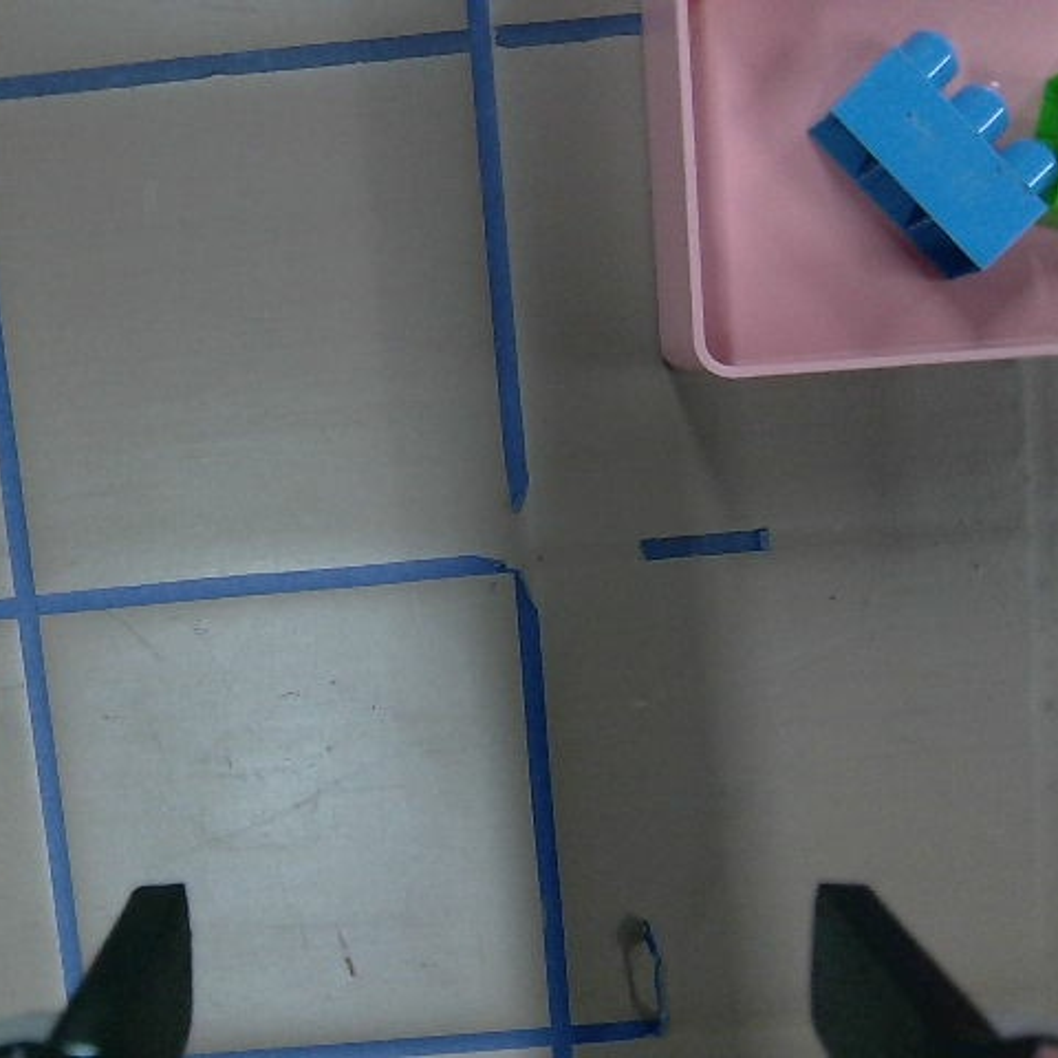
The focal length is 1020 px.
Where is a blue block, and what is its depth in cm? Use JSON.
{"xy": [915, 144], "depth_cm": 42.9}
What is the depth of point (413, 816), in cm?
50.1
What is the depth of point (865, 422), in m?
0.477
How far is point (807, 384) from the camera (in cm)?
47.6
